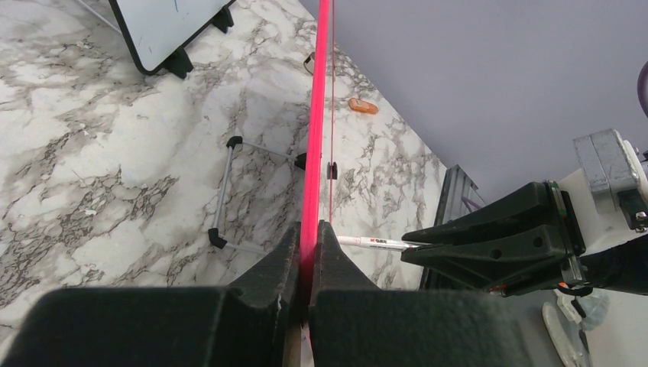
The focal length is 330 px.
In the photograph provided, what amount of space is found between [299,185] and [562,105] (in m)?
0.604

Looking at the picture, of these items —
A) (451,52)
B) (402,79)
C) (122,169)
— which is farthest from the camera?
(402,79)

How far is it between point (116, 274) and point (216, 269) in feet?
0.301

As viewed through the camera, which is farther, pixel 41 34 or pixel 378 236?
pixel 378 236

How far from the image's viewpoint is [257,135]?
1.565 ft

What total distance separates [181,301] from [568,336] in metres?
1.050

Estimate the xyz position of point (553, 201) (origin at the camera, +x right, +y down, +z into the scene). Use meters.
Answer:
(0.168, 0.011, 0.243)

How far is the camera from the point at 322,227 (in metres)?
0.132

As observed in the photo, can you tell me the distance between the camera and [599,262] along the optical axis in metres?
0.257

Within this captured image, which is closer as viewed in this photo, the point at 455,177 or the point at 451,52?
the point at 451,52

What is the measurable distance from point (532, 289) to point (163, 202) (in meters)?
0.356

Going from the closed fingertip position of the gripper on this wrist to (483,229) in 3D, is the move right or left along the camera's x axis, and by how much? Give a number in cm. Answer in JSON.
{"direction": "right", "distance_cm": 13.7}

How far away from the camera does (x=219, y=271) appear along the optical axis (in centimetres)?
35.1

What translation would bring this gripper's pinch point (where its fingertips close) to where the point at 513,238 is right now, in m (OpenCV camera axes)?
(0.147, 0.020, 0.099)

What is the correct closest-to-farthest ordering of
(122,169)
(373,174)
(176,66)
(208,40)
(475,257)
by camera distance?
(475,257) → (122,169) → (176,66) → (208,40) → (373,174)

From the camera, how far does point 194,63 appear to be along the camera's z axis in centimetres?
46.5

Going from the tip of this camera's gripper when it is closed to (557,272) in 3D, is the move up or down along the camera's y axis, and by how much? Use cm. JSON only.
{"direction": "down", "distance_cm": 4.4}

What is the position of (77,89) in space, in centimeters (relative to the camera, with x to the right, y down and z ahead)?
(-26.3, -10.2, 34.3)

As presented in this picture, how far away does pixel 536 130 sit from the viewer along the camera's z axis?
744 mm

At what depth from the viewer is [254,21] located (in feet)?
1.989

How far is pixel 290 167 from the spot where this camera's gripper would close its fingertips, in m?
0.347

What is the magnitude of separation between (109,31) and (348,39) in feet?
1.737

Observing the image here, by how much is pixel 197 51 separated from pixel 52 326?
20.53 inches

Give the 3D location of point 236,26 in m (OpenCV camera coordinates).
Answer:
(-0.156, -0.276, 0.565)

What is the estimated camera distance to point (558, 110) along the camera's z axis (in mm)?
705

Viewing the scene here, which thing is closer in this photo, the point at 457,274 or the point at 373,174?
the point at 457,274

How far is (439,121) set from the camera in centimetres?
81.8
